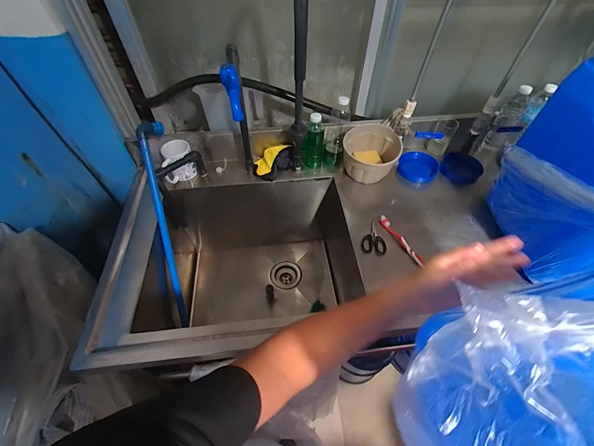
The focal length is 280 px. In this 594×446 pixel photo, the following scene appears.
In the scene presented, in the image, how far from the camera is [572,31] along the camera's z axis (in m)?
1.02

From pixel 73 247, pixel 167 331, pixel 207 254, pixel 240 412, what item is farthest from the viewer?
pixel 207 254

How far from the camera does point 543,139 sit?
60.1 centimetres

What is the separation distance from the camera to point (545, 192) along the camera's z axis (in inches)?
23.23

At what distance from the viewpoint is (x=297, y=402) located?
968 millimetres

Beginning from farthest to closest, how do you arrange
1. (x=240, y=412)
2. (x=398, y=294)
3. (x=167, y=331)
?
(x=167, y=331) → (x=398, y=294) → (x=240, y=412)

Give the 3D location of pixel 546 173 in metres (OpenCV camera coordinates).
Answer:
(0.523, -0.104, 0.585)

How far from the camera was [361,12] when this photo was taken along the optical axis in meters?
0.77

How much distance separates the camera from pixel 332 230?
1.19 metres

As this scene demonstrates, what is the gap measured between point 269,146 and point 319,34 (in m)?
0.35

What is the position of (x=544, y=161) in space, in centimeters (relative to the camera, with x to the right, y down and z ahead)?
(52.6, -13.0, 59.3)

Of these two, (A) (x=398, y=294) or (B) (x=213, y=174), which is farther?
(B) (x=213, y=174)

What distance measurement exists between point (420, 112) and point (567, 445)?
1018 millimetres

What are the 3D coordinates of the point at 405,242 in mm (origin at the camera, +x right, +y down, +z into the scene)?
(281, 50, 720)

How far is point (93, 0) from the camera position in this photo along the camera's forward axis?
73.1 centimetres

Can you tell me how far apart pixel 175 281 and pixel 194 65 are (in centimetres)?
67.7

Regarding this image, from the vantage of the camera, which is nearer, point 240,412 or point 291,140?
point 240,412

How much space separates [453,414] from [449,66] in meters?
1.04

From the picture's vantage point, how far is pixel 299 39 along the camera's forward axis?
1.473 ft

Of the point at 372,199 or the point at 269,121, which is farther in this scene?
the point at 269,121

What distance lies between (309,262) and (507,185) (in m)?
0.67

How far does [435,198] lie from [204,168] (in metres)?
0.72

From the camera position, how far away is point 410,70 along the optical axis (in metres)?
0.91
